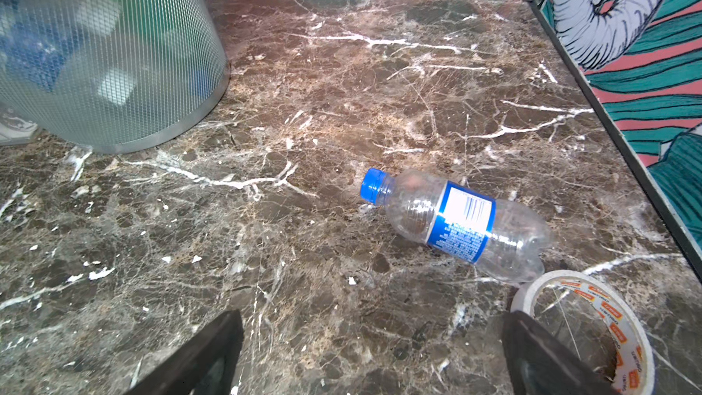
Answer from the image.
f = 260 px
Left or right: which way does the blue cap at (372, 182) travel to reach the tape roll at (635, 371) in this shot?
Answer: Right.
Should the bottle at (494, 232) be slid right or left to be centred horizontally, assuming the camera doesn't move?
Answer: Left.
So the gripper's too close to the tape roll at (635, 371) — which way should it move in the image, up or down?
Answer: Up.
